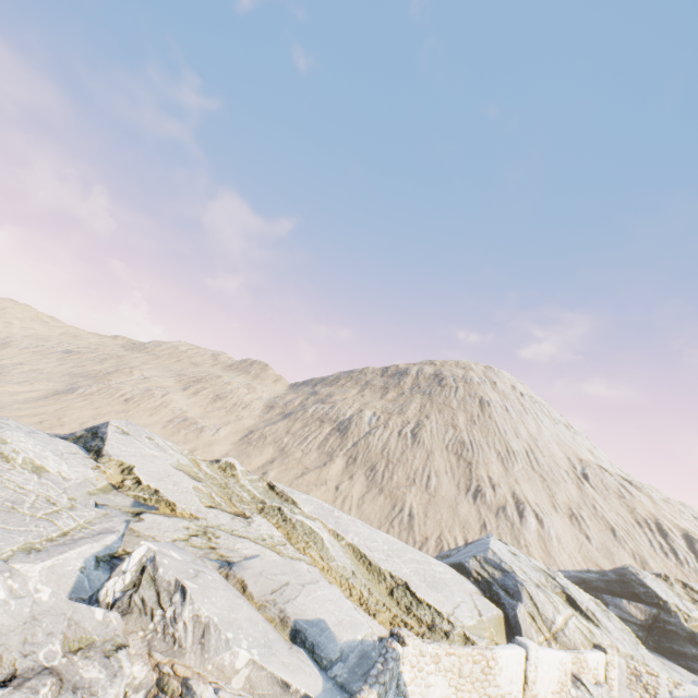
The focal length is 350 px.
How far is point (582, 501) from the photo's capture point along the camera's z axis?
2163 inches

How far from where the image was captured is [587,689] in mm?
13953

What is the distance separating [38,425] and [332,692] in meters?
64.4

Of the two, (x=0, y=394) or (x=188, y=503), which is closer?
(x=188, y=503)

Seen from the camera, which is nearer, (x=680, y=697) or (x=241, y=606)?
(x=241, y=606)

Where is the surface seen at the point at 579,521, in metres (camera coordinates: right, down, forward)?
(32.84, 24.61, 49.69)

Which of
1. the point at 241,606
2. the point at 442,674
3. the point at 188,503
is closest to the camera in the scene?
the point at 241,606

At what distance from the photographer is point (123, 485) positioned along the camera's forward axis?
1305 cm

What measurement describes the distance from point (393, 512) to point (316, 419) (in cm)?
2945

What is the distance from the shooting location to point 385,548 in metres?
17.4

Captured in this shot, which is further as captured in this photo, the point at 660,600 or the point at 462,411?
the point at 462,411

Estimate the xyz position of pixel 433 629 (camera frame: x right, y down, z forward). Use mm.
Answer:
(3411, 11335, 14086)

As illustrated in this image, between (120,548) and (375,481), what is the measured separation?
46158 mm

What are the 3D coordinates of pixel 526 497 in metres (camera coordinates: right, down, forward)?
(26.25, 22.05, 51.69)

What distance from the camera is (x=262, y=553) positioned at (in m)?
12.7

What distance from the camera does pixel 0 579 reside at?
5.29m

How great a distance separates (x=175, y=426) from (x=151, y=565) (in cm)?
6378

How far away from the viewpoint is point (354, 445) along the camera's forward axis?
2406 inches

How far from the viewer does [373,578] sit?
50.6 ft

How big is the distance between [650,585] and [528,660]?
23.0 metres

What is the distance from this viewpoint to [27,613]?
5.33 metres

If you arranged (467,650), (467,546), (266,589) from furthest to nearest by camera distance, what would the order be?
1. (467,546)
2. (467,650)
3. (266,589)

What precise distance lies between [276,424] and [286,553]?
58.8 meters
